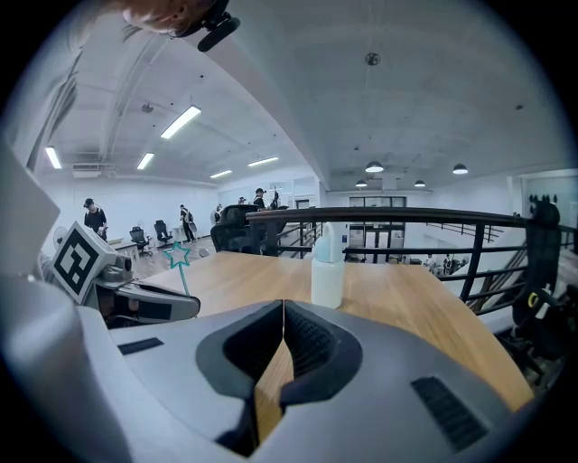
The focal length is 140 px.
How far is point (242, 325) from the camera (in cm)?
6.8
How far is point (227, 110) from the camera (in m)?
2.433
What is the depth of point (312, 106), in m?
2.337
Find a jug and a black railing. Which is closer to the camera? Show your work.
Jug: at (326, 271), depth ≈ 29.3 cm
Black railing: at (407, 216), depth ≈ 56.2 cm
Comparison: 29.3 < 56.2
Closer to the camera: jug
